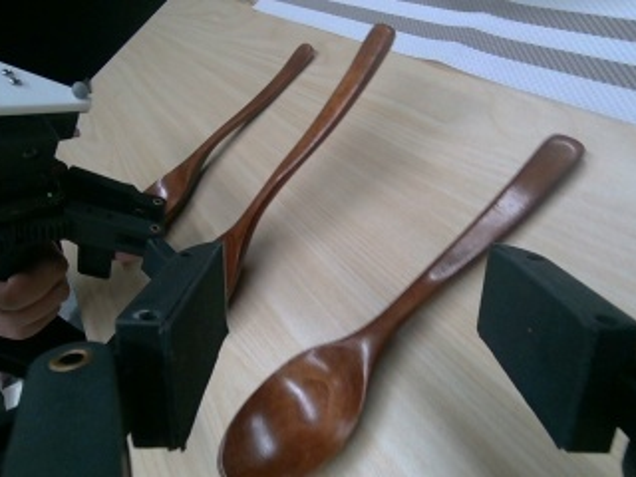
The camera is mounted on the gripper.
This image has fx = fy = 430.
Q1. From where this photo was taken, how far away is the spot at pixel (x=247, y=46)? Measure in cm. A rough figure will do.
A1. 35

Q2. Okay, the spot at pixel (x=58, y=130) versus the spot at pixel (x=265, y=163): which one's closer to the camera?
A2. spot at pixel (x=58, y=130)

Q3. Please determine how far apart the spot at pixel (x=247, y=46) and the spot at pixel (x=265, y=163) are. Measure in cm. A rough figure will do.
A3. 15

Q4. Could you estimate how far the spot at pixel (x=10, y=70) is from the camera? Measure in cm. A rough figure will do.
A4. 18

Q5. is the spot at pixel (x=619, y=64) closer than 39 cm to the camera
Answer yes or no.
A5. Yes

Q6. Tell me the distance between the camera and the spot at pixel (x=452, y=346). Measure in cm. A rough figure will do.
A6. 16

